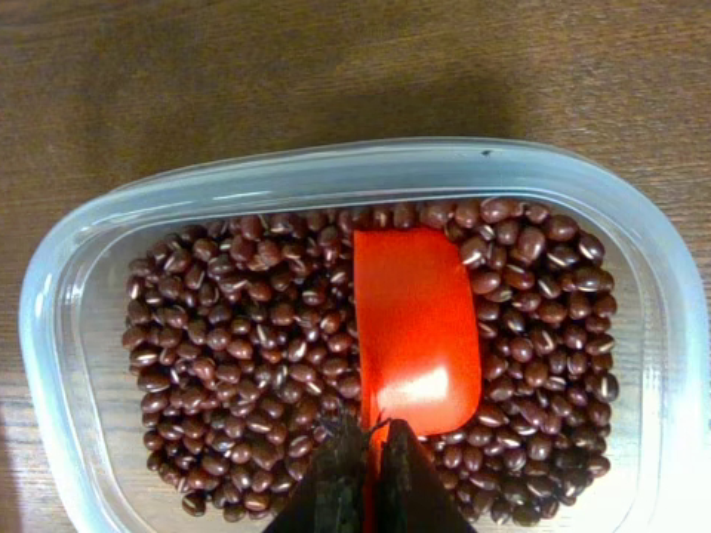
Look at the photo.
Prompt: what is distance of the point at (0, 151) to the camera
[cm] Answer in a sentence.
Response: From the viewpoint of this photo, the point at (0, 151) is 20.4 centimetres away.

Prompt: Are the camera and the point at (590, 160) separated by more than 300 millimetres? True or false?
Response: False

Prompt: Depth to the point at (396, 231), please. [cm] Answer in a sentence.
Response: Looking through the camera, the point at (396, 231) is about 12.2 centimetres away.

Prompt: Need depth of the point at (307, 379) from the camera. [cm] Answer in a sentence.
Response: Seen from the camera, the point at (307, 379) lies at a depth of 13.8 centimetres.

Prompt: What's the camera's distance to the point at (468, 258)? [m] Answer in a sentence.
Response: The range from the camera to the point at (468, 258) is 0.120 metres.

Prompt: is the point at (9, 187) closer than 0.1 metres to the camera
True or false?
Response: False

